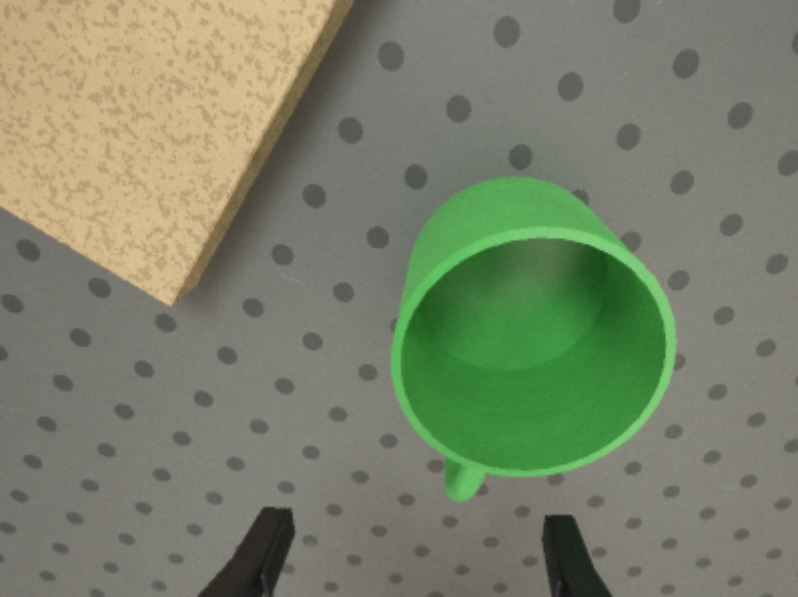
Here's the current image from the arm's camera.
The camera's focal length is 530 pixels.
- tool tip to the mug @ (526, 335) along axis: 0.10m.
- vertical end effector jog to the box @ (93, 51) in wrist frame: Up by 0.13m.
- the box @ (93, 51) offset from the jaw tips along pointing direction: 0.07m.
- fingertip move to the spot at pixel (548, 429): Right by 0.05m, then up by 0.00m, then forward by 0.05m.
- TCP approach distance the spot at pixel (580, 459): 0.03m.
- the spot at pixel (510, 571) from gripper fingertips: 0.18m.
- the mug @ (526, 335) lateral offset from jaws: Right by 0.04m.
- Wrist camera up/down from the gripper's centerline toward the mug @ (526, 335): Up.
